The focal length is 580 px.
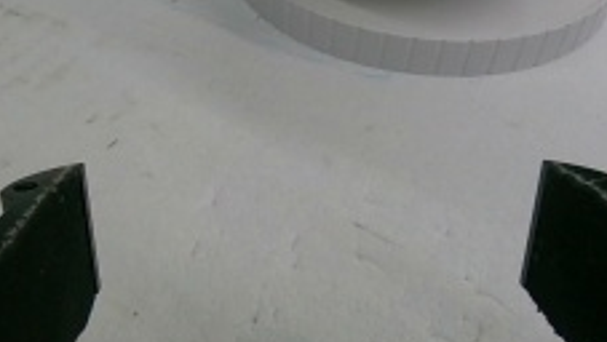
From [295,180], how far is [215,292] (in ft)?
0.153

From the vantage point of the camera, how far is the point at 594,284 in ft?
0.305

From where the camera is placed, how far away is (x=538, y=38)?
22.3 cm

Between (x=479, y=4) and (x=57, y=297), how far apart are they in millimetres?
198

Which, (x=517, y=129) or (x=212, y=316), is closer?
(x=212, y=316)

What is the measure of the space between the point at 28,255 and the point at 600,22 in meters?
0.240

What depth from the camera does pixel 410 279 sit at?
15.7cm

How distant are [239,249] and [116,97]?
0.263 feet

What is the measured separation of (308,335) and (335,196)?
4.8cm

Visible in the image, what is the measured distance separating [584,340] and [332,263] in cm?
7.5

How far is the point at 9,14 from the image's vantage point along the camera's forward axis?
23.7 centimetres

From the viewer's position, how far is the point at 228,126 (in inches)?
7.72

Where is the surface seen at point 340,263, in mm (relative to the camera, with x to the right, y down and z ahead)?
(10, 26, 160)

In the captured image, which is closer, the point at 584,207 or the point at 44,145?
the point at 584,207

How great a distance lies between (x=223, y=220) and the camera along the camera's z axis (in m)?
0.168

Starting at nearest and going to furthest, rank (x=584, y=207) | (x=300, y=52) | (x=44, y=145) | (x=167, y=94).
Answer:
(x=584, y=207) → (x=44, y=145) → (x=167, y=94) → (x=300, y=52)

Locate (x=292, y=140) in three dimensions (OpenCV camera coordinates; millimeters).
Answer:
(-4, -10, 193)

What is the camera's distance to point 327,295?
0.152 meters

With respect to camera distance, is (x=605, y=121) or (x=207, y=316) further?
(x=605, y=121)

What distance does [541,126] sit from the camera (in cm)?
20.5

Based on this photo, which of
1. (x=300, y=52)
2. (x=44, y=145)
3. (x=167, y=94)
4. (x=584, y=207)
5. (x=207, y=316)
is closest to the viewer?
(x=584, y=207)

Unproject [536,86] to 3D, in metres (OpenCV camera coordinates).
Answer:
(0.084, -0.030, 0.220)

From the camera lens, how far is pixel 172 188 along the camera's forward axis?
0.175 meters
